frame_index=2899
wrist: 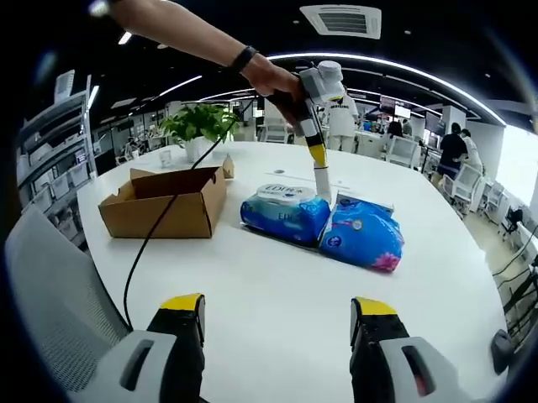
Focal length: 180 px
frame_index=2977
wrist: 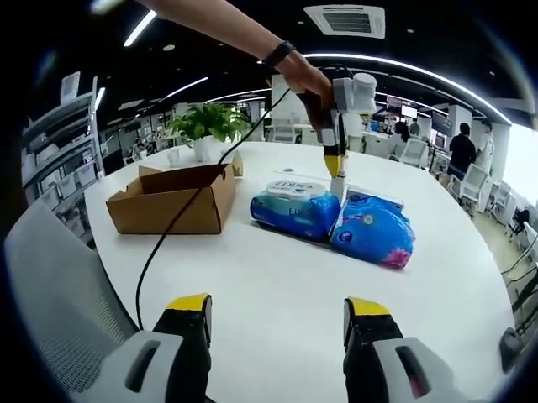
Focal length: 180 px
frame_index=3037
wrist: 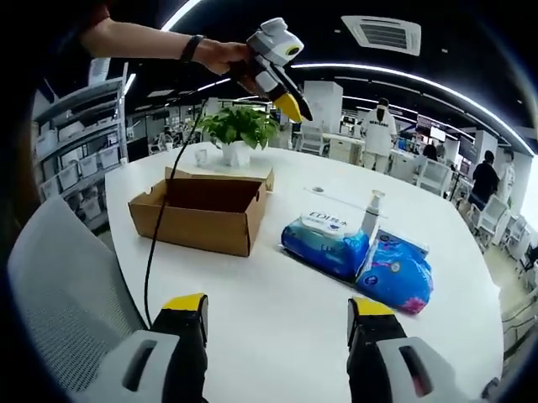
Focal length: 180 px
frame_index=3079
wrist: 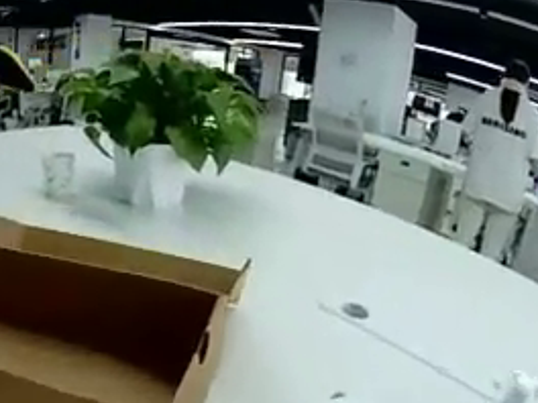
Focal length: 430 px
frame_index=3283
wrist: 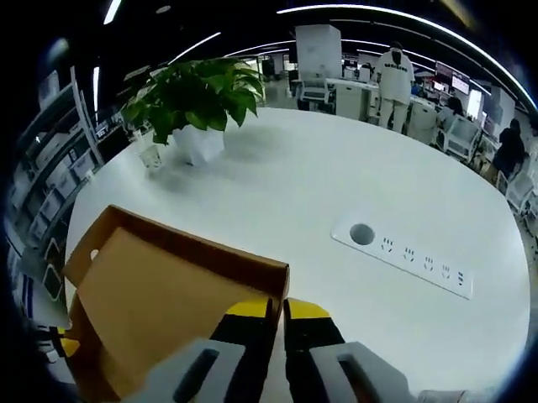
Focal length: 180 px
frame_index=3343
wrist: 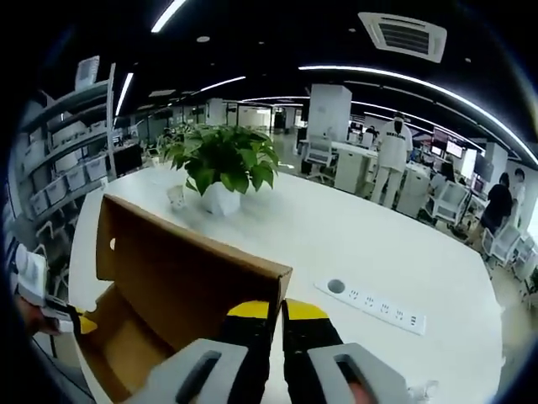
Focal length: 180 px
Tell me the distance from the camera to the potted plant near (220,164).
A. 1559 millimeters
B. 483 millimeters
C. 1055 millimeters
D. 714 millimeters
B
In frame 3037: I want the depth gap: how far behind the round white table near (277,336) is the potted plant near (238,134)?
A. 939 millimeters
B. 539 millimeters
B
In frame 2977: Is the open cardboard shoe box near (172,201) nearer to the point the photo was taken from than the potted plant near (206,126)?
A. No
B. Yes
B
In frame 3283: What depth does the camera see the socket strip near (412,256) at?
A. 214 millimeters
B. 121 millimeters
A
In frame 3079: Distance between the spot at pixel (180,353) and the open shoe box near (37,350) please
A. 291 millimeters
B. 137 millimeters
B
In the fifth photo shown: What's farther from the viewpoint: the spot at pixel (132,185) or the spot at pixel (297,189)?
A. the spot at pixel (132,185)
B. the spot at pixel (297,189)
A
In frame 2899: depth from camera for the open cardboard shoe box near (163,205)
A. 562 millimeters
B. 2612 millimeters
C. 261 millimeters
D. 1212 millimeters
C
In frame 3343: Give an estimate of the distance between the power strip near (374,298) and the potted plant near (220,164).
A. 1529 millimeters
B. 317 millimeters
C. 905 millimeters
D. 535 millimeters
D
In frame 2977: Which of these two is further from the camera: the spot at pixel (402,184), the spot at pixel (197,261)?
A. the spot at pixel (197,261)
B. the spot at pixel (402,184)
B
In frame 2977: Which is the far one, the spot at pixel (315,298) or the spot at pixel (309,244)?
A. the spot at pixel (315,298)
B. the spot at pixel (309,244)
B
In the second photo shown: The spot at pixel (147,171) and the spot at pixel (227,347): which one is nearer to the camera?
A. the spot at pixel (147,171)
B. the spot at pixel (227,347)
B
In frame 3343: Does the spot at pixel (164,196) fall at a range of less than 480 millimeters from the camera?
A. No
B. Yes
A
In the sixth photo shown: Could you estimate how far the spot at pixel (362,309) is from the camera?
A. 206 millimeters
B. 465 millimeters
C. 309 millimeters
C
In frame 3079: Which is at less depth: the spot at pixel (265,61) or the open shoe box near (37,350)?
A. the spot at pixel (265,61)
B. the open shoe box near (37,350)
B
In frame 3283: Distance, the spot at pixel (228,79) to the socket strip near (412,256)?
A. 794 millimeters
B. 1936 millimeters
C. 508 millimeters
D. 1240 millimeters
C
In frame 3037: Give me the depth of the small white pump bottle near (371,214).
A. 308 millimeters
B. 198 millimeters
A
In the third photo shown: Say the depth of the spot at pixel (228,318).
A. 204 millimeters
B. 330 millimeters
A
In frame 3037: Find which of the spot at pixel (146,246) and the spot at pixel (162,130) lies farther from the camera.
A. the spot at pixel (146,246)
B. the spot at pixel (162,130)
B
